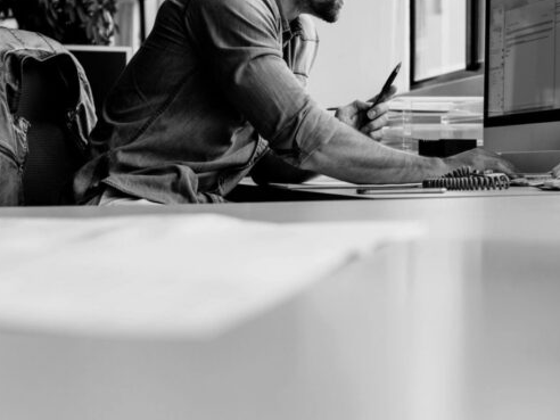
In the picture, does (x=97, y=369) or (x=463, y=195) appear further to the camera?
(x=463, y=195)

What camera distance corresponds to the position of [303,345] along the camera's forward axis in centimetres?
24

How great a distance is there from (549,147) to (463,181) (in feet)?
1.46

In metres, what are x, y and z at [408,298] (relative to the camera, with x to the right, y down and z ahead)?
(0.05, 0.03, 0.32)

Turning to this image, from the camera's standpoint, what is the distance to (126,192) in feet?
5.96

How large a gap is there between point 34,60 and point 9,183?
298mm

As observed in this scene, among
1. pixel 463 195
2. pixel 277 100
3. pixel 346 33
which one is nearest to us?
pixel 463 195

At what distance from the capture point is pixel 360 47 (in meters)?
4.10

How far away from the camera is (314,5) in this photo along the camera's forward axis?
7.06 feet

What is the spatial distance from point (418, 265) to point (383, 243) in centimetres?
7

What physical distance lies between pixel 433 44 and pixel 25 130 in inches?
109

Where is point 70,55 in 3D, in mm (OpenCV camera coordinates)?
(-477, -352, 2062)

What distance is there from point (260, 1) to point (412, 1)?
101 inches

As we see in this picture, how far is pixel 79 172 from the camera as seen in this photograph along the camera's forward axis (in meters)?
1.92

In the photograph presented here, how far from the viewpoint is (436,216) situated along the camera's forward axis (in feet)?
2.35

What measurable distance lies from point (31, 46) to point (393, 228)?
5.38ft

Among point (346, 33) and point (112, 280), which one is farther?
point (346, 33)

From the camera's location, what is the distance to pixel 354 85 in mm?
4097

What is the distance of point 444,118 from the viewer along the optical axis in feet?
8.14

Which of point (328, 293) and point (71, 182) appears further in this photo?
point (71, 182)

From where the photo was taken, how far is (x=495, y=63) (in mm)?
2155

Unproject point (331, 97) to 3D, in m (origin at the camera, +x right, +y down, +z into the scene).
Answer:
(0.23, -0.51, 4.08)

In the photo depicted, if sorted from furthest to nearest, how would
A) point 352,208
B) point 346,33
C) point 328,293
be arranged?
point 346,33 → point 352,208 → point 328,293
